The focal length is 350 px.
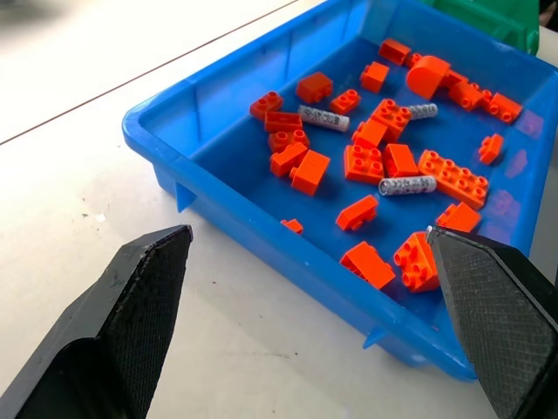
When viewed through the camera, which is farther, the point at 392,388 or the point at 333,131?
the point at 333,131

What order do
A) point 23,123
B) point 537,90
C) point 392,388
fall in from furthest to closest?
1. point 537,90
2. point 23,123
3. point 392,388

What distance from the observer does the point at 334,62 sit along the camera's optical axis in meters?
0.354

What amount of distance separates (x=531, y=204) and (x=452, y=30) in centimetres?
23.4

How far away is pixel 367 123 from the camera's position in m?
0.285

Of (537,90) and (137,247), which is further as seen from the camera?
(537,90)

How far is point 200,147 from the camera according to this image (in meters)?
0.249

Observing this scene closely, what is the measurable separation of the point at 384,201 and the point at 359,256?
67 mm

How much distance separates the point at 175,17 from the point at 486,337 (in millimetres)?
390

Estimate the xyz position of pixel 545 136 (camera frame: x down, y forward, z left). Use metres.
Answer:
(-0.057, 0.259, -0.204)

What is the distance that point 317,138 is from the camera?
0.283 m

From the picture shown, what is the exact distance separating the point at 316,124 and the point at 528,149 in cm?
16.7

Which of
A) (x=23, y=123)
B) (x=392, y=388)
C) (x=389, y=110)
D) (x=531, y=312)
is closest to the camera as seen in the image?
(x=531, y=312)

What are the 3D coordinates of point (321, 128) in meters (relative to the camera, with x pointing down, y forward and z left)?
(-0.069, 0.291, -0.036)

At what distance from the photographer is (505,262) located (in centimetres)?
6.9

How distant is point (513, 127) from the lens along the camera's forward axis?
34.2 cm

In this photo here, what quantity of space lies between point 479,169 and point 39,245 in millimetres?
334

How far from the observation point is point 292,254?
6.29 inches

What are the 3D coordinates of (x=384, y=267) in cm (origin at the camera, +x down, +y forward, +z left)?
(3.4, 20.8, -6.4)

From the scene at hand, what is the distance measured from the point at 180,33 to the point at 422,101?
0.249m

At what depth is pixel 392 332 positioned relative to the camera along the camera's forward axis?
0.150 m

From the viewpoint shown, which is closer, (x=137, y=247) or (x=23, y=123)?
(x=137, y=247)

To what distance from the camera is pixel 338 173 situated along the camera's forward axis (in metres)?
0.265
